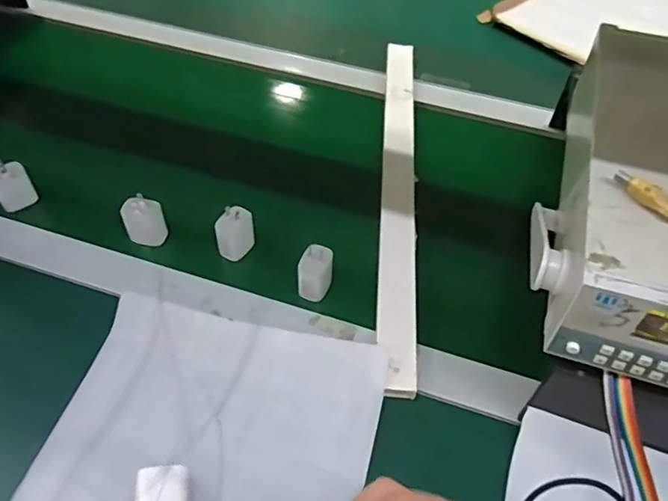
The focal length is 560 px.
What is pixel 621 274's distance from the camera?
1.221ft

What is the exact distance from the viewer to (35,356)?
0.595 m

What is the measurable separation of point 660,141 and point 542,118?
374mm

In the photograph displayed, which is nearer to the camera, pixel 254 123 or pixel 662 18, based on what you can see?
pixel 662 18

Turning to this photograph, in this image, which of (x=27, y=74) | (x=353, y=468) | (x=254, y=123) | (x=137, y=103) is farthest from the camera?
(x=254, y=123)

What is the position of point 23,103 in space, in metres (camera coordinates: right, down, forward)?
(-0.555, -0.263, 1.010)

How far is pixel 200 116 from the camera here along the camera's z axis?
53.43 inches

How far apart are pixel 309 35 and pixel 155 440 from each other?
5.407 feet

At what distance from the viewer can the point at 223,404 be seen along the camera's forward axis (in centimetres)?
51.3

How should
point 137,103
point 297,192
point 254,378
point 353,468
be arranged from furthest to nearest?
point 137,103
point 297,192
point 254,378
point 353,468

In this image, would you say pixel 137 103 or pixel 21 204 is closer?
pixel 21 204

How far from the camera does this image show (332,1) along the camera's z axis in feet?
6.446

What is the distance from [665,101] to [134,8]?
1.364 metres

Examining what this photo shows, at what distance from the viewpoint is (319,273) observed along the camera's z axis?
591 millimetres

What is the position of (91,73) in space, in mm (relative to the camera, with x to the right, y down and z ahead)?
(-473, -345, 1101)

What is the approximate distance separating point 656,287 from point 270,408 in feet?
1.077

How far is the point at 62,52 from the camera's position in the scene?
1.020m

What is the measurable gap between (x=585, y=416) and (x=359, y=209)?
1.363ft

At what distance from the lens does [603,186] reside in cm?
42.5

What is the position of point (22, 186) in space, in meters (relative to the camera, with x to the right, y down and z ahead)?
(-0.369, -0.076, 0.667)

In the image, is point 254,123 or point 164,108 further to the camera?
point 254,123

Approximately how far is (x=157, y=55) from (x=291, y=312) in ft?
2.747

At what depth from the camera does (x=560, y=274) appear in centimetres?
41.3
